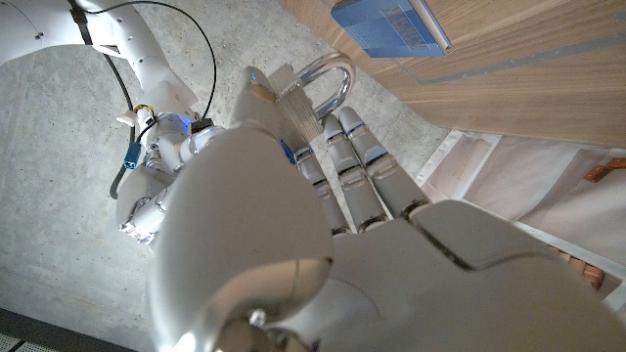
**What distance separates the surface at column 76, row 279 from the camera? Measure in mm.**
960 mm

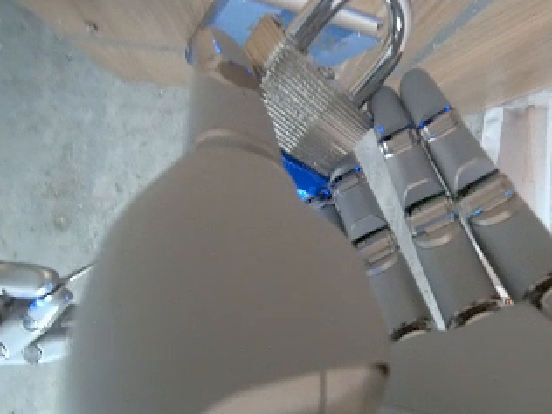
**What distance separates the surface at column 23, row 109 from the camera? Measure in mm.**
852 mm

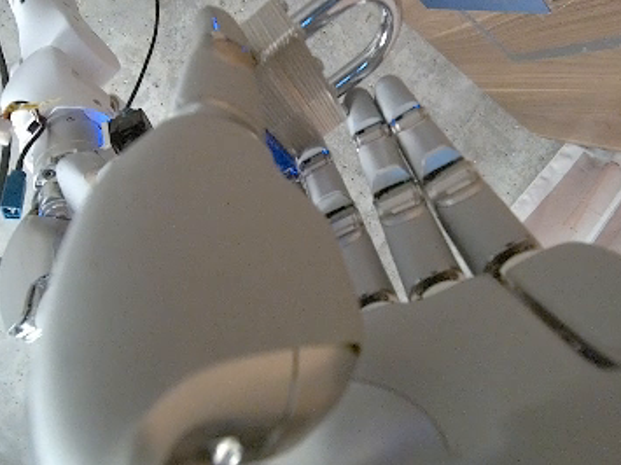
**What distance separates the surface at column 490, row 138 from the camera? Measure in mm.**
892 mm

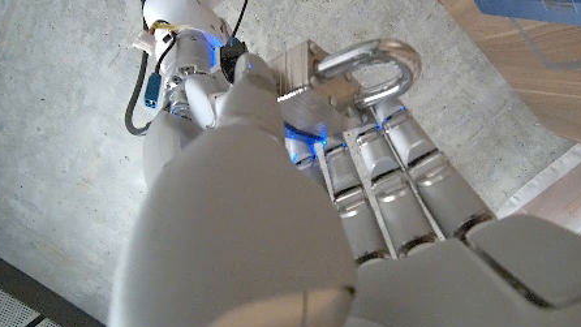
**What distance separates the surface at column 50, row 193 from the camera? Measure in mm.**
1125 mm

